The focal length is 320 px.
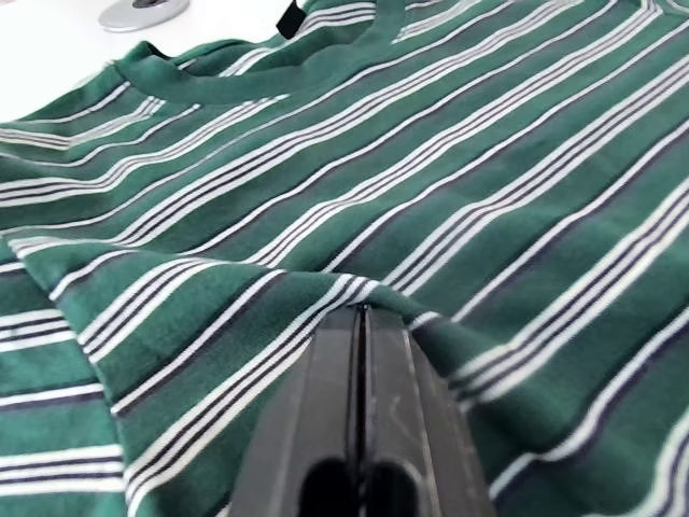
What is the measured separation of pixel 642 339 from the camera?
0.256ft

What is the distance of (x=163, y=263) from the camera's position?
0.091m

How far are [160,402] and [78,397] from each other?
0.025 metres

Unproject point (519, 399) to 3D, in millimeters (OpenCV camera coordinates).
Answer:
(37, 26, 71)

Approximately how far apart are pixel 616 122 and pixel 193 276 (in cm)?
16.4

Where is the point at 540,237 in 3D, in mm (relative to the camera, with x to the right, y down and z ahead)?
(55, -13, 94)

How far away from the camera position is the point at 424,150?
126 mm

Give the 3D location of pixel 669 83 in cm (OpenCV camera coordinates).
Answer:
(16.0, -10.0, 16.0)

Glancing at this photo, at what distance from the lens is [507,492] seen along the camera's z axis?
6.7cm

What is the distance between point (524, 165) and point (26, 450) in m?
0.167

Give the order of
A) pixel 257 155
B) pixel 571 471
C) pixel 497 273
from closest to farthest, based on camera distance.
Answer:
pixel 571 471, pixel 497 273, pixel 257 155

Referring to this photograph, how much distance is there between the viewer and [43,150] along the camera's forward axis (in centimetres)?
13.9

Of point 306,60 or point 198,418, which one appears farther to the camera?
point 306,60

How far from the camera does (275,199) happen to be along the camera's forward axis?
11.8cm

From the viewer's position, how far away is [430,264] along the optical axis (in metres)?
0.097

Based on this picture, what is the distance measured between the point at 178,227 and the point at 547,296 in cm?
11.8

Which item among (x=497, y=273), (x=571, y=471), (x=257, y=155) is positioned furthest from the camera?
(x=257, y=155)

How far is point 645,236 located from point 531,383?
59mm

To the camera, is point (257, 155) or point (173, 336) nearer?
point (173, 336)

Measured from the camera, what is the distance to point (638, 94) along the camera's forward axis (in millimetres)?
151

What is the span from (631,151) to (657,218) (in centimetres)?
3.3

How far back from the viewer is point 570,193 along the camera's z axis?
0.350ft

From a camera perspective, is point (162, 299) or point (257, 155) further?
point (257, 155)
